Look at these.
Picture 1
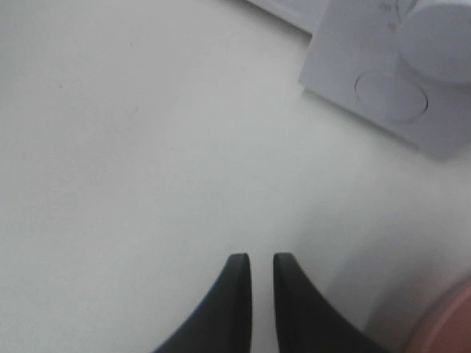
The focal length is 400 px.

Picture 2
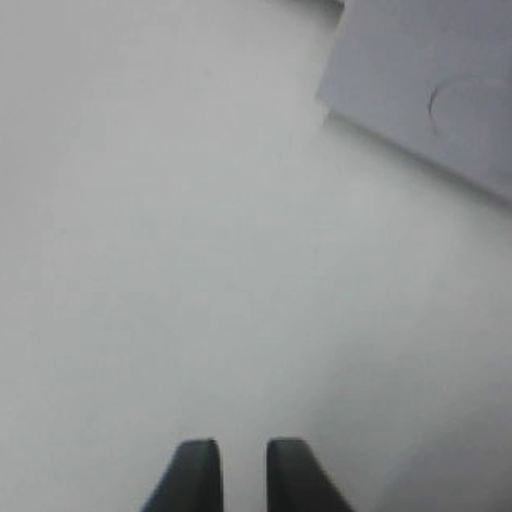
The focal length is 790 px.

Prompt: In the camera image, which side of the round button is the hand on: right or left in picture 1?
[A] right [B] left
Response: [B]

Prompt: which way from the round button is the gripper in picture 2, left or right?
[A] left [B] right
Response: [A]

